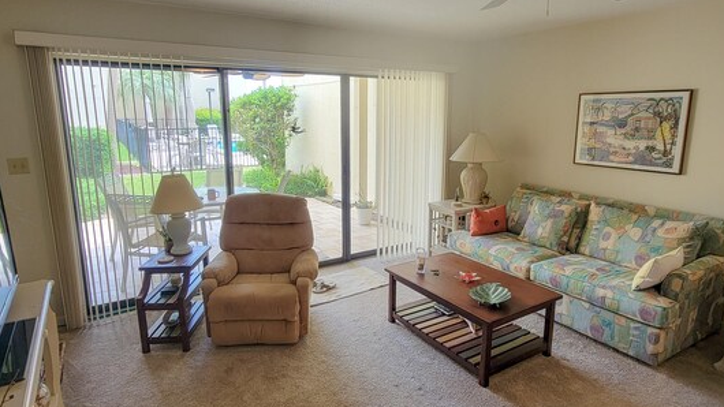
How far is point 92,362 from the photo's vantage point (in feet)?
9.33

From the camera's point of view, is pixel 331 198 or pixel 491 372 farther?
pixel 331 198

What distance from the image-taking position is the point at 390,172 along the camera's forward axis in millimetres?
4605

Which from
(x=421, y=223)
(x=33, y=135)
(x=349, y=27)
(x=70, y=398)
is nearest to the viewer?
(x=70, y=398)

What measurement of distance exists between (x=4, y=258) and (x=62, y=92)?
144cm

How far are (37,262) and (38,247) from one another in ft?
0.36

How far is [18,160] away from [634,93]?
4524mm

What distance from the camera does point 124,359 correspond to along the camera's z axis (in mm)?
2872

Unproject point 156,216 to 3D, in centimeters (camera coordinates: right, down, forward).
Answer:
(-157, 10, 348)

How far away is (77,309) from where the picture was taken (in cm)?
330

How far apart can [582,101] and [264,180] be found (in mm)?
3080

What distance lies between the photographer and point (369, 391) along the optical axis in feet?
8.18

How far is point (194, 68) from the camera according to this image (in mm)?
3519

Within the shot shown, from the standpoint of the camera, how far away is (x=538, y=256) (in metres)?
3.44

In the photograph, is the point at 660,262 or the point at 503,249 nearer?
the point at 660,262

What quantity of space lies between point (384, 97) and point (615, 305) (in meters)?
2.79

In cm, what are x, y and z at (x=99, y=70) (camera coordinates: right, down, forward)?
(-180, -91, 315)

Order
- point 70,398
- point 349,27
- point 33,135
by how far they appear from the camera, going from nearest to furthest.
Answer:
point 70,398, point 33,135, point 349,27

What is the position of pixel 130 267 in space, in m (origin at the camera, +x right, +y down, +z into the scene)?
(-1.78, 0.49, 3.50)

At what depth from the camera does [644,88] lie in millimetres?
3368

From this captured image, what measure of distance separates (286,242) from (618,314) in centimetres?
237

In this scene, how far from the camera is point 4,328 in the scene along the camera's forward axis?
1.92 metres

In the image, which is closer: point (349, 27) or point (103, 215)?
point (103, 215)
